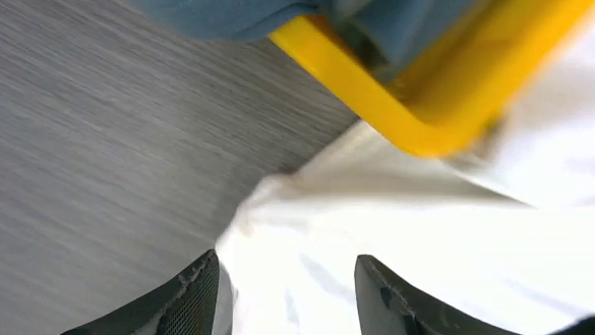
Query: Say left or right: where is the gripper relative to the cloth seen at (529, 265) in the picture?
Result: left
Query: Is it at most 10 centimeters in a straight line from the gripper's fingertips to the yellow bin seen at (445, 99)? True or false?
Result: true
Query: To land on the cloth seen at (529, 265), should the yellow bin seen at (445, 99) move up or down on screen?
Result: down
